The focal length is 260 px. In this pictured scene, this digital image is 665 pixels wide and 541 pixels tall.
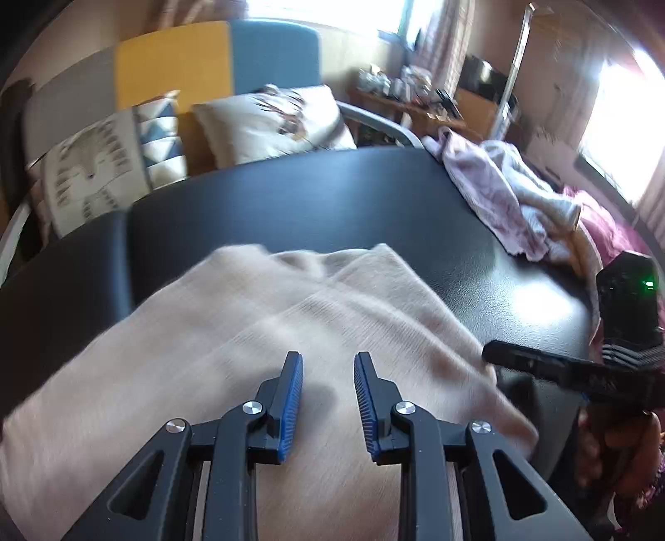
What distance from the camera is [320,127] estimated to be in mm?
695

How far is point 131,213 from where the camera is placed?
26.6 cm

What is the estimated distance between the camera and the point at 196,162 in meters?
0.627

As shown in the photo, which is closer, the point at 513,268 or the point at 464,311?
the point at 464,311

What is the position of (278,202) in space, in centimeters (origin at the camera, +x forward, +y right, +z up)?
(30.8, -6.2, 11.2)

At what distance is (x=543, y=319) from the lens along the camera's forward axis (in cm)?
25.3

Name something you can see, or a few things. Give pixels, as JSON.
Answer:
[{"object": "beige knit sweater", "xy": [258, 333]}]

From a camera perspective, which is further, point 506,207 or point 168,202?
point 506,207

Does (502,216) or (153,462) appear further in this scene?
(502,216)

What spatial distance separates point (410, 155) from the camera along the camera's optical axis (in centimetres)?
50.4

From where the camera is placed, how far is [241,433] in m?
0.065

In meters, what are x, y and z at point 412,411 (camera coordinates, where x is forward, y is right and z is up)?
(0.076, 0.029, -0.041)

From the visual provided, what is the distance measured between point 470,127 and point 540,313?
2104 mm

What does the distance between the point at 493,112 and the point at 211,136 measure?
2.092 metres

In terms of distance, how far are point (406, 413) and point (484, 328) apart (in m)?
0.212

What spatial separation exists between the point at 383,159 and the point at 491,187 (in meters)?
0.225

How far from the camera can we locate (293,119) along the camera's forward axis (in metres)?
0.639

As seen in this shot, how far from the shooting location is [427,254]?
0.289 meters
